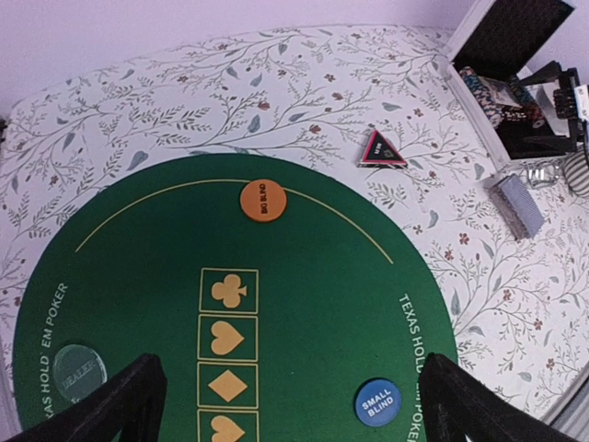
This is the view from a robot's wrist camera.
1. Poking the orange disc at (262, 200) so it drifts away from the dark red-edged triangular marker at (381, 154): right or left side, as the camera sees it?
right
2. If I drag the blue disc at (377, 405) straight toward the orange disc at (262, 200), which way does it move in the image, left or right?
left
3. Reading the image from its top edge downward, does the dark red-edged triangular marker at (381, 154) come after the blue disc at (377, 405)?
no
